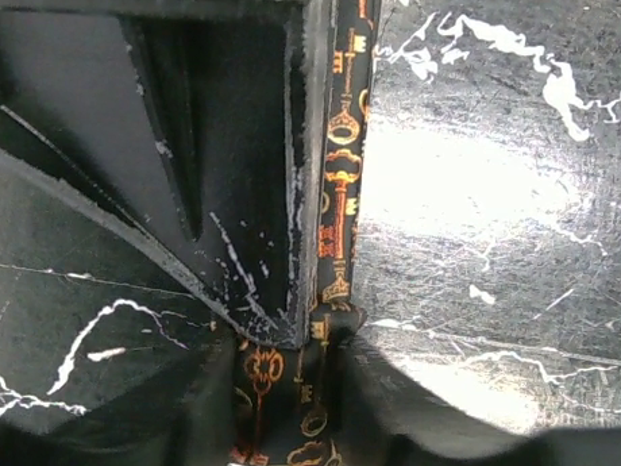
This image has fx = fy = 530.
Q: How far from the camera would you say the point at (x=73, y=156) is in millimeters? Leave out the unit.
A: 92
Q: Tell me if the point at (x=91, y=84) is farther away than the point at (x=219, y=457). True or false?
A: False.
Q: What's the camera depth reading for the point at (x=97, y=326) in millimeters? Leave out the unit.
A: 154
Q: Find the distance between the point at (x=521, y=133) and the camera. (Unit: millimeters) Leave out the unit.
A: 156
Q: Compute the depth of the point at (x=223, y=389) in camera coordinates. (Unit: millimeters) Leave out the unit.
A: 122
